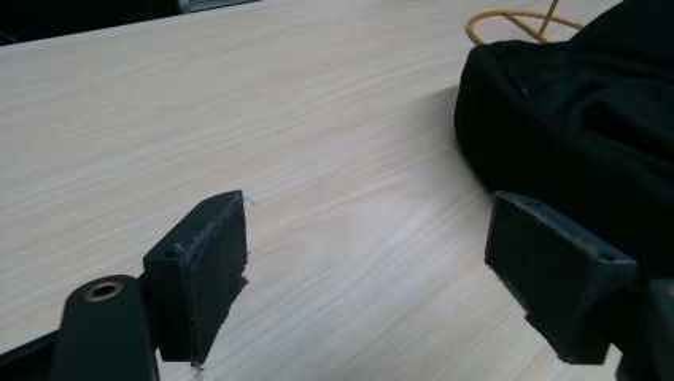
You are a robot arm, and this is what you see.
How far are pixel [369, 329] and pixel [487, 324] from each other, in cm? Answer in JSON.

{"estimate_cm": 5.6}

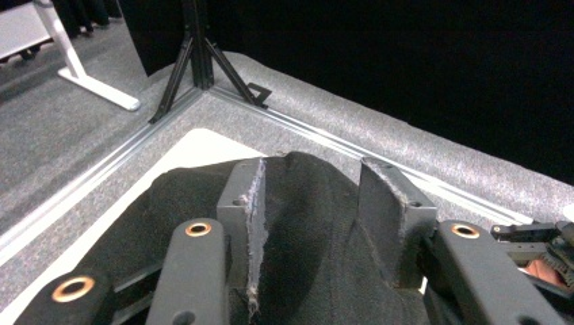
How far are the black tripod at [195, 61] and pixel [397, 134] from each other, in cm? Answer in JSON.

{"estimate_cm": 111.7}

